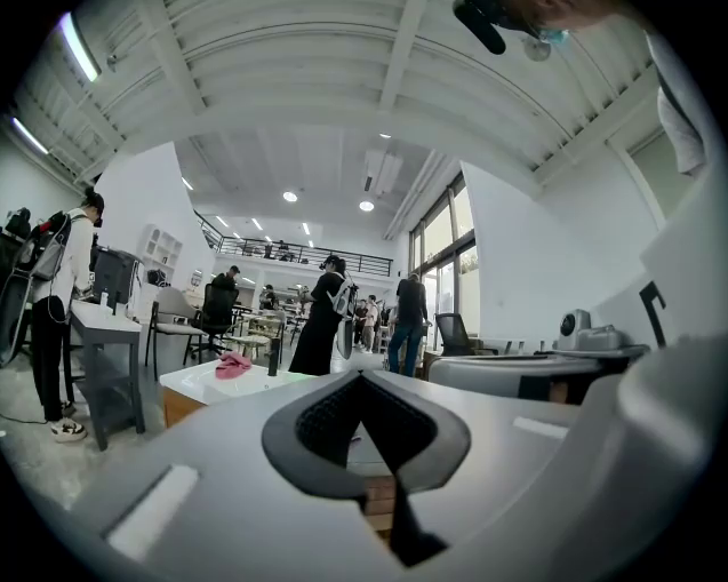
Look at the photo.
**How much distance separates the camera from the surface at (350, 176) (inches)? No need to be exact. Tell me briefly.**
The range from the camera to the surface at (350, 176) is 207 in.

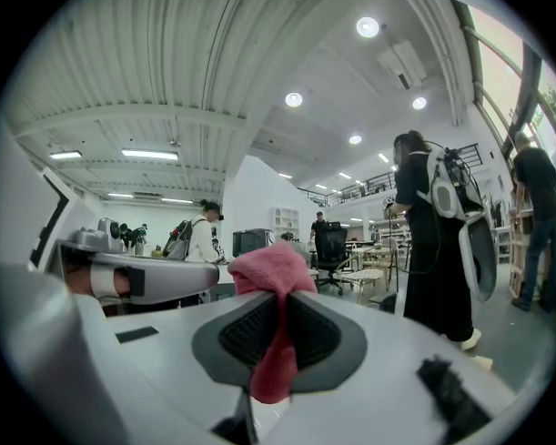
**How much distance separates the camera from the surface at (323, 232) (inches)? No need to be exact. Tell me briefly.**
The range from the camera to the surface at (323, 232) is 95 in.

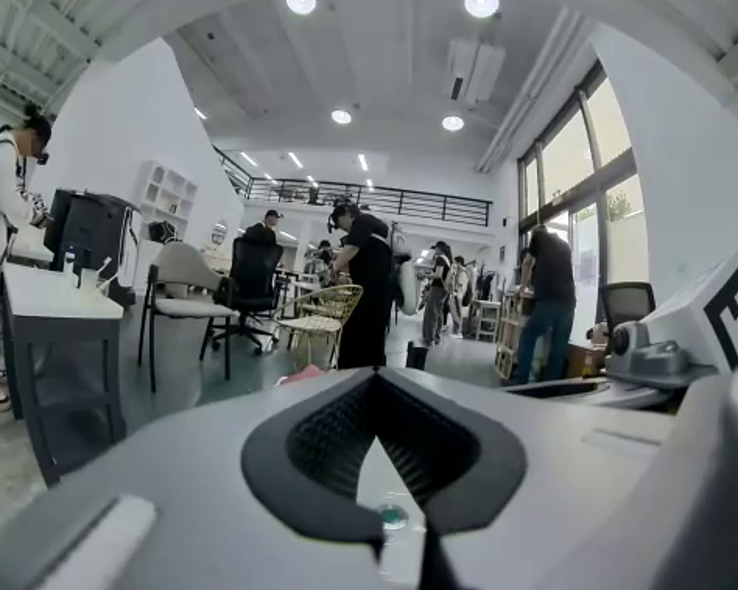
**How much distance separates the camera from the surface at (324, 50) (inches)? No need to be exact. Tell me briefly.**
The range from the camera to the surface at (324, 50) is 135 in.

